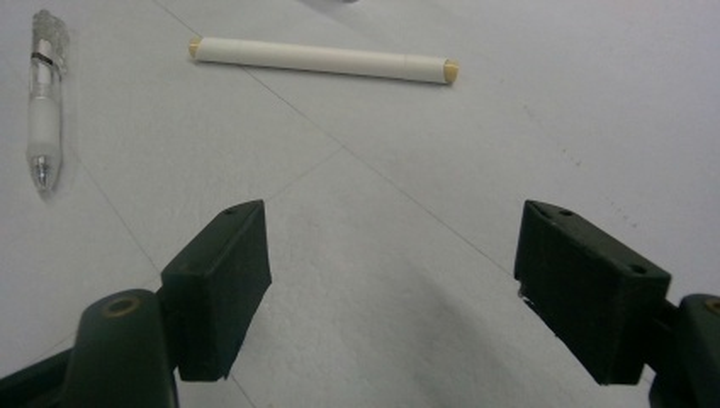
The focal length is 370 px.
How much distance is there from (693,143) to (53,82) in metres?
0.33

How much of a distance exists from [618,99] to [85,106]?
279 millimetres

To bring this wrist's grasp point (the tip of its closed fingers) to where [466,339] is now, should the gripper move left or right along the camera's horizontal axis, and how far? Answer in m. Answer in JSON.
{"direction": "right", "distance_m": 0.027}

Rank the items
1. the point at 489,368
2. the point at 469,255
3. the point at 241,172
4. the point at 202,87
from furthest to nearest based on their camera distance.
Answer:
the point at 202,87 > the point at 241,172 > the point at 469,255 > the point at 489,368

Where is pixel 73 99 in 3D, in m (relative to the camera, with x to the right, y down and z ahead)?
(-0.148, -0.054, 0.190)

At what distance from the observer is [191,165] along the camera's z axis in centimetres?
16.5

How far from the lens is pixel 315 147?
0.565 feet

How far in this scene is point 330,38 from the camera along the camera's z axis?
0.737 feet

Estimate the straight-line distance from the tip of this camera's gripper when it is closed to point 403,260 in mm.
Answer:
32

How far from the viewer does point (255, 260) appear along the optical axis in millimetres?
89

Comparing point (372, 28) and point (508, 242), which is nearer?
point (508, 242)

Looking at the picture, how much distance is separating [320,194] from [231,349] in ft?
0.29

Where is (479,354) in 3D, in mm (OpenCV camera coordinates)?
(40, 50, 121)

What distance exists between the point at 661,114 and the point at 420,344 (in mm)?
178

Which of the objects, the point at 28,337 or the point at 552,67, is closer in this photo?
the point at 28,337

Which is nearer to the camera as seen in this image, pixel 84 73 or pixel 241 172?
pixel 241 172

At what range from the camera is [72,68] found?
0.671 ft

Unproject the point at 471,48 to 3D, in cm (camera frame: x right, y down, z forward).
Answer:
(6.7, -9.3, 22.0)

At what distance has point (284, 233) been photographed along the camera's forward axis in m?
0.14

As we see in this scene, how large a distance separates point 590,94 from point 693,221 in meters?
0.08

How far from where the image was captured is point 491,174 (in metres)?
0.17

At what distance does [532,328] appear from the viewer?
126 mm

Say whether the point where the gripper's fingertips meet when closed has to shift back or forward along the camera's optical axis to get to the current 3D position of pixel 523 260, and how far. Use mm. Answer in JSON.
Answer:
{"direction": "back", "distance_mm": 18}

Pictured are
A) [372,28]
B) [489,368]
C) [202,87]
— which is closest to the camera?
[489,368]

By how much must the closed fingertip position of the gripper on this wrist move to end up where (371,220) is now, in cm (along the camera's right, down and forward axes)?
(-0.4, 0.0, 3.8)

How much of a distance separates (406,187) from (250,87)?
0.337 feet

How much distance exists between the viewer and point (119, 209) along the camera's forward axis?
151 mm
